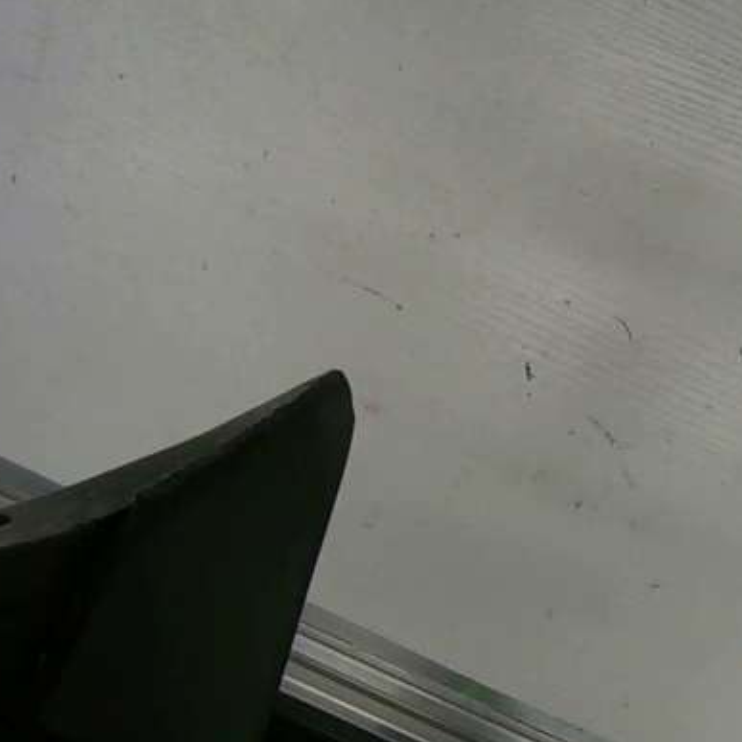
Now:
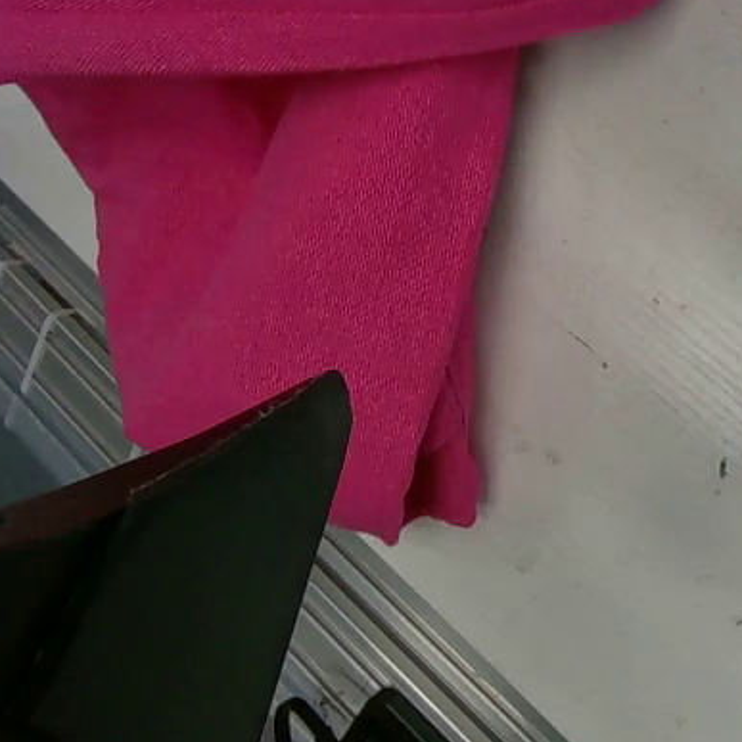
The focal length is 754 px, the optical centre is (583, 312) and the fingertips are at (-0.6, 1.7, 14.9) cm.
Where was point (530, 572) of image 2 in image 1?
[377, 525]
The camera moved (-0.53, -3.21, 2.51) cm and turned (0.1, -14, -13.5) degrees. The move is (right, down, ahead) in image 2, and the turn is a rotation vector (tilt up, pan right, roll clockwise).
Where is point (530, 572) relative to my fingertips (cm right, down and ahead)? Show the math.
Same point in image 1: (377, 525)
Lens distortion: small
With the camera's turn undone = (377, 525) rotated by (-0.1, 14, 13.5) degrees = (523, 487)
Shift in y = 487 − 572 = -85 px
Pixels from centre = 487 − 312 = 175 px
Depth = (focal length × move down − pixels from centre × move ahead) / shift = (754 × (-3.21) − 175 × 2.51) / (-85) = (-2420.34 − 439.25) / (-85) = -2859.59 / (-85) = 33.6 cm
Right of the camera = (x − centre x) × depth / focal length = (530 − 583) × 33.6 / 754 = -2.4 cm
Down from the camera = (y − centre y) × depth / focal length = (572 − 312) × 33.6 / 754 = 11.6 cm
Offset = (right, down, depth) − fingertips = (-2.4, 11.6, 33.6) − (-0.6, 1.7, 14.9) = (-1.8, 9.9, 18.7) cm
Between the fingers? no
